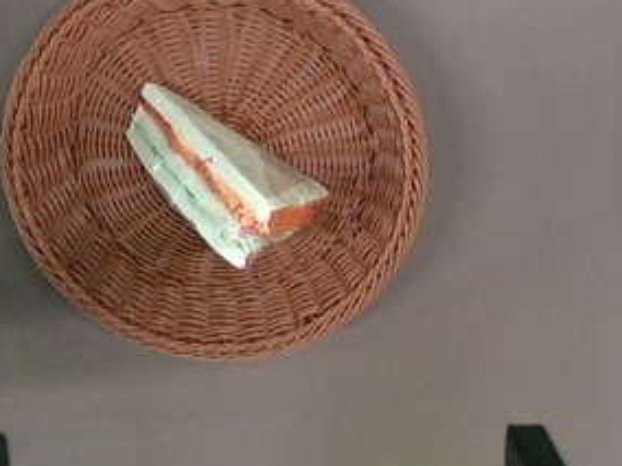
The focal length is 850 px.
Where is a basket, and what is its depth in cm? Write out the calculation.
Pixel: (82, 239)
Opposite edges: (1, 155), (428, 155)
Size in pixels = 428 - 1 = 427 px
Real size ≈ 29.3 cm
Depth = focal length · real size / size in pixels = 850 · 29.3 / 427 = 58.3 cm
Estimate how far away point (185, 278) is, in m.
0.66
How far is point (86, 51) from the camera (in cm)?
59.3
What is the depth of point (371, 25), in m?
0.56
